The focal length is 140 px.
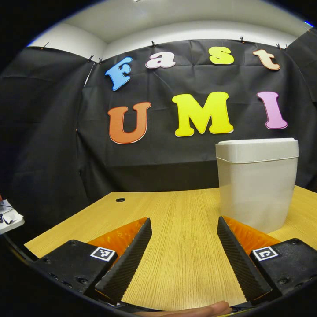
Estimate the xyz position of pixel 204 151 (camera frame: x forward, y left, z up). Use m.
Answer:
(0.717, -0.240, 0.042)

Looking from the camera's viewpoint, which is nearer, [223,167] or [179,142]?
[223,167]

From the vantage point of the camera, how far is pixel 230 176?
26.4 centimetres

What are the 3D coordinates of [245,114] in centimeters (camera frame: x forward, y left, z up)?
(65.1, -47.9, 29.6)

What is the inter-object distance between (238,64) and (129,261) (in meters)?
1.156

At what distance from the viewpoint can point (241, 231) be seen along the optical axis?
9.2 cm

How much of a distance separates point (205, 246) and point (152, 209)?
0.980 feet

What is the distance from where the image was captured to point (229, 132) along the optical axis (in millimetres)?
684

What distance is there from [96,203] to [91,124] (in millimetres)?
542

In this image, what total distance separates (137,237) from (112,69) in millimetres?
1139

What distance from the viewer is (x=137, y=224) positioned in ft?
0.427

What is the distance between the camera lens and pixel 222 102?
692 mm

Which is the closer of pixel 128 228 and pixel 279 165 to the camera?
pixel 128 228

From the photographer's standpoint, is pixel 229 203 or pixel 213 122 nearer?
pixel 229 203

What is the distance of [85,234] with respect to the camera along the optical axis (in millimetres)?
344

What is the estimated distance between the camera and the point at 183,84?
29.22 inches

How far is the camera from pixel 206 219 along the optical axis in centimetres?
39.4
